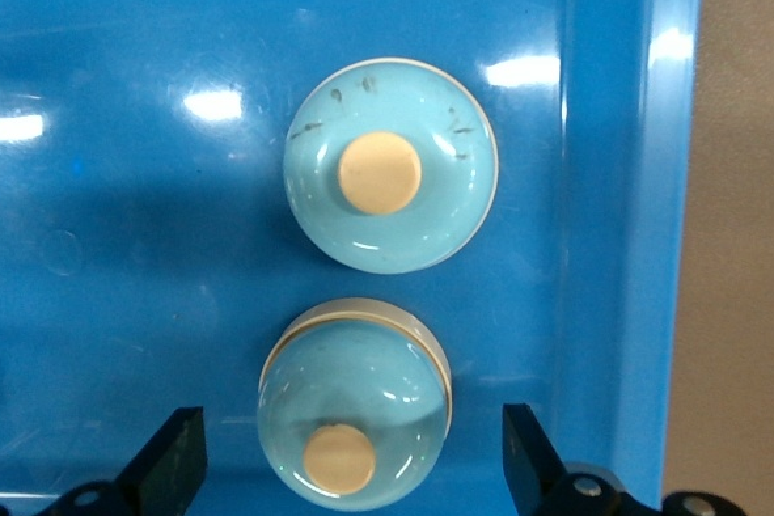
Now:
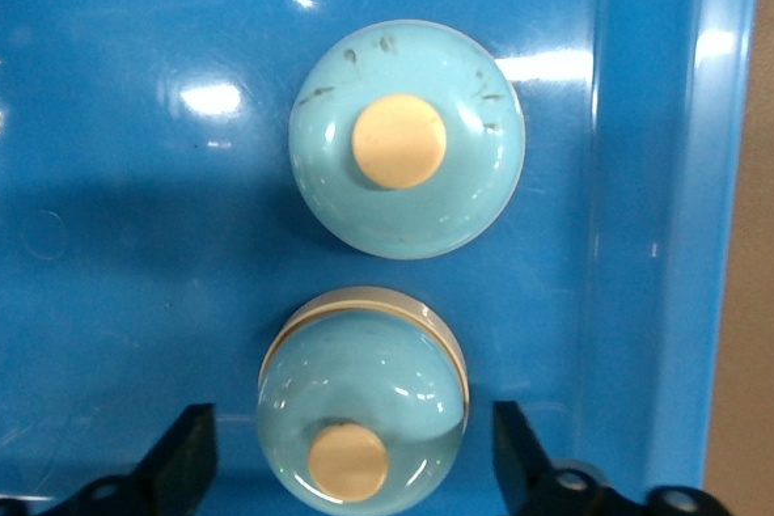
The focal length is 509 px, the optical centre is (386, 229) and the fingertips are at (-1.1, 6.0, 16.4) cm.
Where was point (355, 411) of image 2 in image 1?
[345, 413]
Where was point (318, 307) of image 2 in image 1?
[313, 317]
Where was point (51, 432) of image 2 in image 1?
[62, 436]
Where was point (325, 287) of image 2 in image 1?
[321, 298]
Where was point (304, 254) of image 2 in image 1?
[301, 267]
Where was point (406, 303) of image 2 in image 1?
[393, 313]
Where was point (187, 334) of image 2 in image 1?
[194, 341]
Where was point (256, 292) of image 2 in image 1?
[257, 302]
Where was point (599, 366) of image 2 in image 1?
[572, 365]
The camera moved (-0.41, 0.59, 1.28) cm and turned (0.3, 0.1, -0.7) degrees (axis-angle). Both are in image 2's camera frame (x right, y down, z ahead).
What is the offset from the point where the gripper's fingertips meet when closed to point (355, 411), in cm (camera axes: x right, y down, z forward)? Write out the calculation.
Same point in image 1: (345, 413)
Lens distortion: small
Corrected for the turn = (345, 413) rotated by (-0.3, -0.1, 0.7) degrees = (342, 416)
Parallax in x = 342 - 355 = -13 px
Pixels from centre = 342 - 386 = -44 px
Depth = (focal length * move right - pixels from centre * move ahead) / parallax = (509 * (-0.41) - (-44) * 1.28) / (-13) = (-208.69 - (-56.32)) / (-13) = -152.37 / (-13) = 11.7 cm
Right of the camera = (x - centre x) * depth / focal length = (355 - 386) * 11.7 / 509 = -0.7 cm
Down from the camera = (y - centre y) * depth / focal length = (411 - 229) * 11.7 / 509 = 4.2 cm
Offset = (right, down, depth) - fingertips = (-0.7, 4.2, 11.7) - (-1.1, 6.0, 16.4) = (0.4, -1.8, -4.7) cm
Between the fingers? no
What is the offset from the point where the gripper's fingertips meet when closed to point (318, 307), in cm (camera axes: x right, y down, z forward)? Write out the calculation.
Same point in image 1: (313, 317)
Lens distortion: small
Corrected for the turn = (313, 317) rotated by (-0.3, -0.1, 0.7) degrees = (311, 319)
Parallax in y = 319 - 307 = 12 px
Pixels from centre = 319 - 229 = 90 px
Depth = (focal length * move down - pixels from centre * move ahead) / parallax = (509 * 0.59 - 90 * 1.28) / 12 = (300.31 - 115.2) / 12 = 185.11 / 12 = 15.4 cm
Right of the camera = (x - centre x) * depth / focal length = (318 - 386) * 15.4 / 509 = -2.1 cm
Down from the camera = (y - centre y) * depth / focal length = (307 - 229) * 15.4 / 509 = 2.4 cm
Offset = (right, down, depth) - fingertips = (-2.1, 2.4, 15.4) - (-1.1, 6.0, 16.4) = (-1.0, -3.6, -1.0) cm
Between the fingers? no
